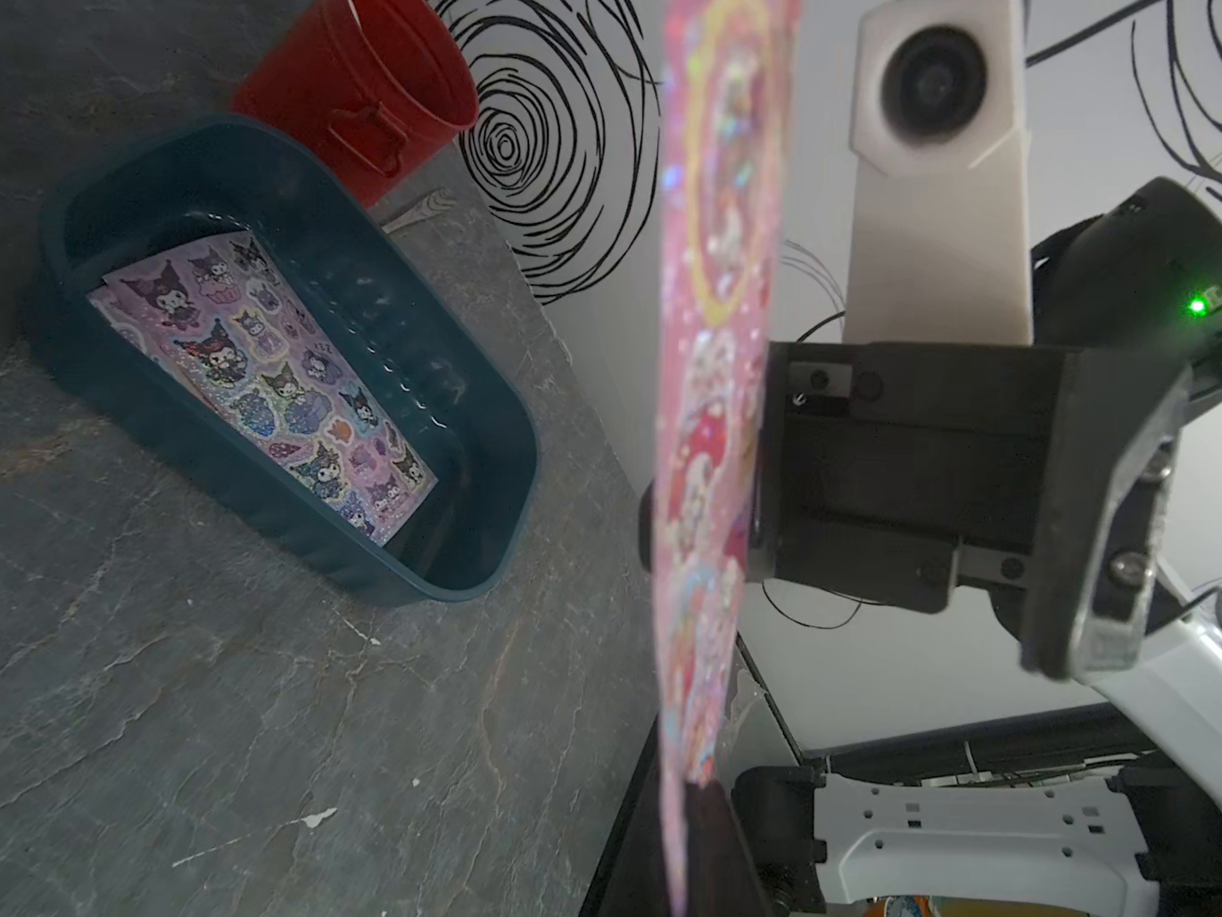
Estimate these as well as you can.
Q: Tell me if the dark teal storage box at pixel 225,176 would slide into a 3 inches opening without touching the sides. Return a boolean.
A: false
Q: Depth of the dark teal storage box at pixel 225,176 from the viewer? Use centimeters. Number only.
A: 31.5
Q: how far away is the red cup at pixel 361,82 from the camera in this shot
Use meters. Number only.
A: 0.332
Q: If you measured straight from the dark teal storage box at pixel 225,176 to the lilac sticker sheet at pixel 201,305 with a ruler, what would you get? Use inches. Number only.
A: 2.6
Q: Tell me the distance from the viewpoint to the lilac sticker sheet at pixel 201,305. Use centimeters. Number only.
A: 30.6
